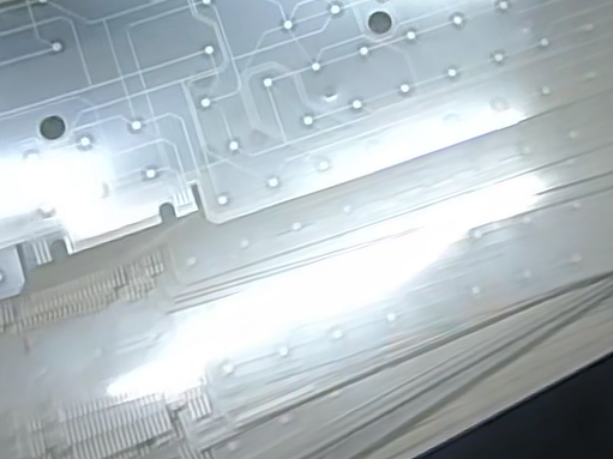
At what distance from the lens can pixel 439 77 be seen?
0.915 feet

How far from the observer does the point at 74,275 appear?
28.1cm

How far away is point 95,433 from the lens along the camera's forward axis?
272 mm

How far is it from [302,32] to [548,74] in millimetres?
94

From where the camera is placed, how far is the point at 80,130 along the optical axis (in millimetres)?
286

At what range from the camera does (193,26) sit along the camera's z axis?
28.7cm

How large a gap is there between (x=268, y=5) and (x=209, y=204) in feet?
0.254

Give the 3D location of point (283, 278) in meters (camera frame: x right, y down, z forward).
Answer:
(-0.007, 0.016, 0.273)

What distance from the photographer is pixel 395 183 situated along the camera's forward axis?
27.4 cm

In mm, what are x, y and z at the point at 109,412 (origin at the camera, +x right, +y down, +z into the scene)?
(-63, 58, 271)

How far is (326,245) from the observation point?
0.273 metres

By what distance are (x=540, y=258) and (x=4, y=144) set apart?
19.4 cm

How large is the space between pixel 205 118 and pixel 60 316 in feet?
0.275

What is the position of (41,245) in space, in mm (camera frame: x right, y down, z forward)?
(-91, 4, 284)

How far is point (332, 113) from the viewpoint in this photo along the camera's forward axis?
0.920 feet

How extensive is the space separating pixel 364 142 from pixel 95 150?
9.7 centimetres

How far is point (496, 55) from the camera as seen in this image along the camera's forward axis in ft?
0.917

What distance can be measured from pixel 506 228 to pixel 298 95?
8.9 centimetres
